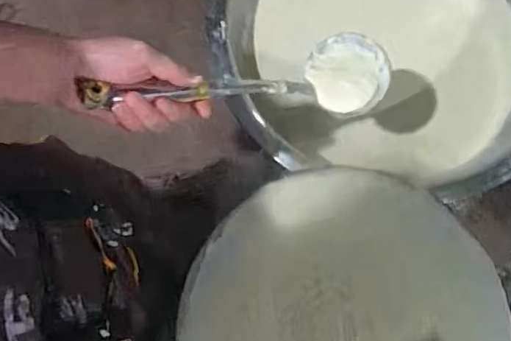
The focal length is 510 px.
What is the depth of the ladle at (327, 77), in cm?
49.8
